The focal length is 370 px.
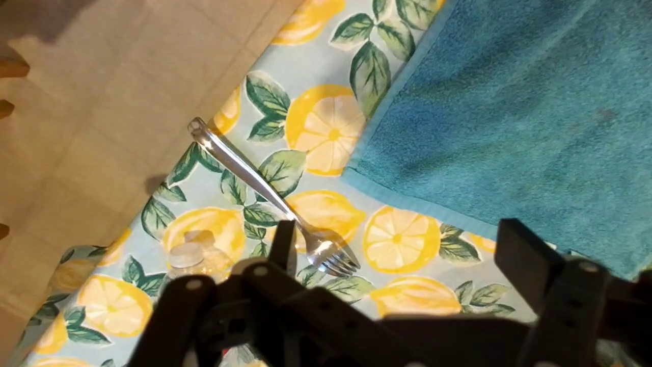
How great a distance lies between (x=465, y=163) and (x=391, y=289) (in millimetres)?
147

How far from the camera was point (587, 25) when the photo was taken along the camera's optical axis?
0.279 metres

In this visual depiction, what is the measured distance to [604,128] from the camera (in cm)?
31.0

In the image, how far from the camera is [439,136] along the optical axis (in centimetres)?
31.4

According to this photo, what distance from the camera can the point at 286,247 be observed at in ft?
0.429

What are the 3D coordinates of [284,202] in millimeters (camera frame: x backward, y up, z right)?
(-337, -15, -40)

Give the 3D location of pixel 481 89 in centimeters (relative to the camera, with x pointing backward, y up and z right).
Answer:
(-29.8, 7.7, 12.2)

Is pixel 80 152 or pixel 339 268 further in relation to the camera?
pixel 80 152

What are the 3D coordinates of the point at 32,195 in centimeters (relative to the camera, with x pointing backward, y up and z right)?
(-113.7, -2.9, -90.0)

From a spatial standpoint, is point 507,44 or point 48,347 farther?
point 48,347

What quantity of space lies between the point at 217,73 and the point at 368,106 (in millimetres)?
802

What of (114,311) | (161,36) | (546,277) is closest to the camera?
(546,277)

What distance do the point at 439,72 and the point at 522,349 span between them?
25.5cm

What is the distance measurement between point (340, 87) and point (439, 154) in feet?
0.337

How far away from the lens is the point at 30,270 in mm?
1247

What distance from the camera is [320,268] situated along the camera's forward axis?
14.46 inches

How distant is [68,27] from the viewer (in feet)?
3.133

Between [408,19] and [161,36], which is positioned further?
[161,36]

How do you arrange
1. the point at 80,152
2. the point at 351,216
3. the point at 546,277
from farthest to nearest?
the point at 80,152 > the point at 351,216 > the point at 546,277

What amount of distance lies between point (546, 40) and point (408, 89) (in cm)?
10.8

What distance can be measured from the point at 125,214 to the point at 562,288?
1268 millimetres

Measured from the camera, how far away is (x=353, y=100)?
0.304 m

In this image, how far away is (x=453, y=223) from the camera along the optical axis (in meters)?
0.348
